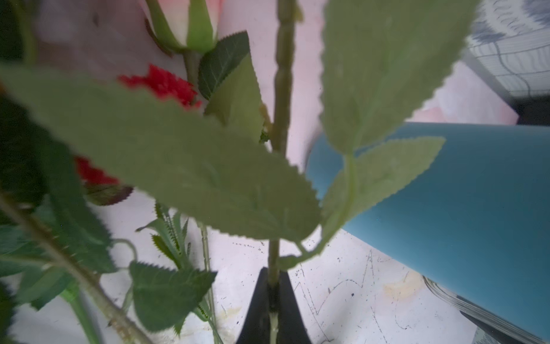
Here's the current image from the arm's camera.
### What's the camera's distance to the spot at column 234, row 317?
19.6 cm

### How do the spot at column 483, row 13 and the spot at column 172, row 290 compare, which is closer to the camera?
The spot at column 172, row 290

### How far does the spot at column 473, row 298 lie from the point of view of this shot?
10.0 cm

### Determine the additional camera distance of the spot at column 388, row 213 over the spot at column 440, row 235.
2.1 cm

